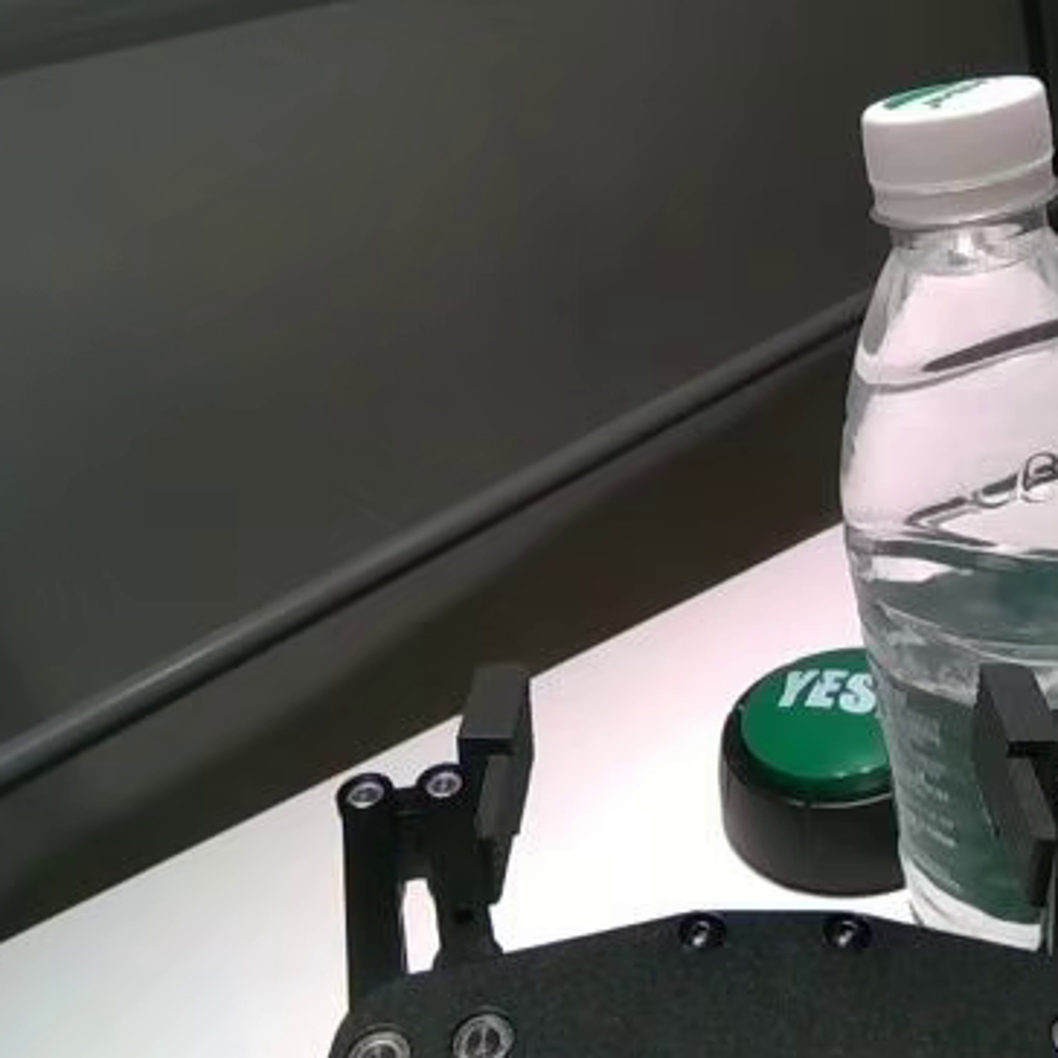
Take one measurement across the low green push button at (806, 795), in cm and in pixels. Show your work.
True span ≈ 6.7 cm
Opposite edges: (790, 668), (818, 890)
Span in the image = √((818 - 790)² + (890 - 668)²) = 224 px
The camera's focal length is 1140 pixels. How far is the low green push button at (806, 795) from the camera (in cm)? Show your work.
Distance = focal length · true span / span in the image = 1140 · 6.7 / 224 = 34.1 cm
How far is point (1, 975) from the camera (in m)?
0.384
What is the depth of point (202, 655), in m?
0.661
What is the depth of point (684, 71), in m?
1.032
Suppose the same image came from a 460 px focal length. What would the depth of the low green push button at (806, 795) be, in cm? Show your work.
Distance = focal length · true span / span in the image = 460 · 6.7 / 224 = 13.8 cm
